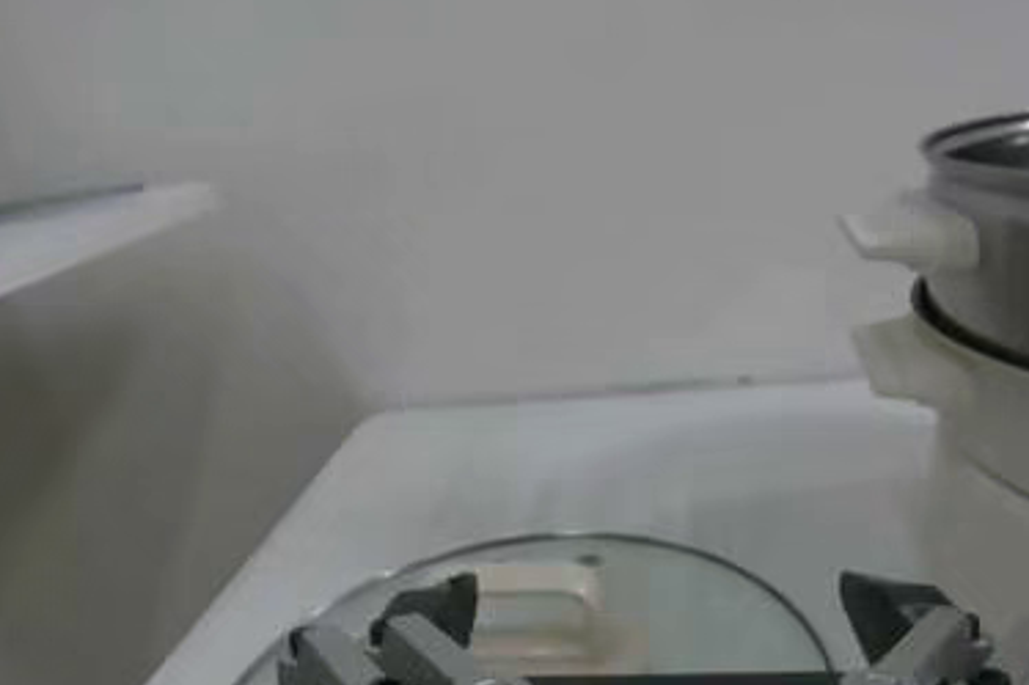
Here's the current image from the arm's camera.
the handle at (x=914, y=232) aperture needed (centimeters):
4.8
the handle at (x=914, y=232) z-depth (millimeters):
364
